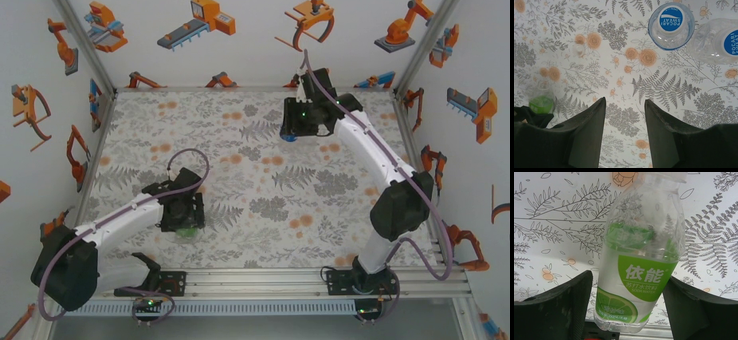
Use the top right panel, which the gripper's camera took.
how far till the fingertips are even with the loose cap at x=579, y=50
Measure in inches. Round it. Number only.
9
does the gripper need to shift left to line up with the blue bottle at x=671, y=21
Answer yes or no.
no
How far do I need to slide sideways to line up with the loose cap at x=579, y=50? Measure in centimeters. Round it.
13 left
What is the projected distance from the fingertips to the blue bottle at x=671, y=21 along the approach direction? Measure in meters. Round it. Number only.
0.07
